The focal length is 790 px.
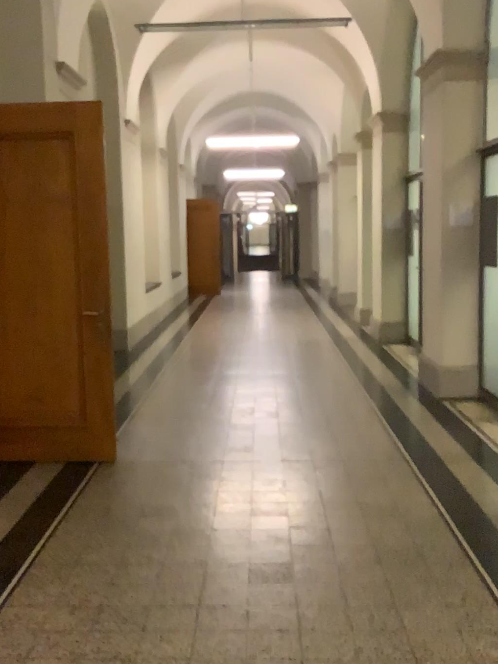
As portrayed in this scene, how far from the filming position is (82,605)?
127 inches

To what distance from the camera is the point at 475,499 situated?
442 cm

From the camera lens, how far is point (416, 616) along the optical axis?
3117mm

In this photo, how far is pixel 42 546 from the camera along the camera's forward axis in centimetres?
383

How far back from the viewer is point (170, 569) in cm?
356

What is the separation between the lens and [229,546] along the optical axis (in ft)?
12.4

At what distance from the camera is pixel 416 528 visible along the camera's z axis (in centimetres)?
400

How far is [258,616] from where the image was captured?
10.2 ft

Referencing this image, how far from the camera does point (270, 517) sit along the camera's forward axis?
4.16m
